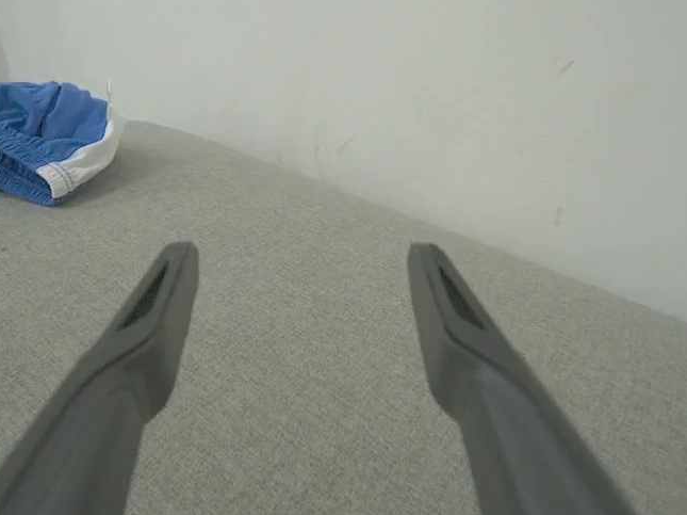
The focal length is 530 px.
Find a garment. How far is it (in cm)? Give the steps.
Location: (6, 140)
Opposite edges: (0, 191), (10, 83)
Span in the image = √((10 − 0)² + (191 − 83)²) = 108 px
Actual span ≈ 8.7 cm
Depth = focal length × actual span / span in the image = 530 × 8.7 / 108 = 42.7 cm
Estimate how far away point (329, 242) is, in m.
0.377
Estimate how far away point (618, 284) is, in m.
0.451
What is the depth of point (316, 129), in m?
0.598
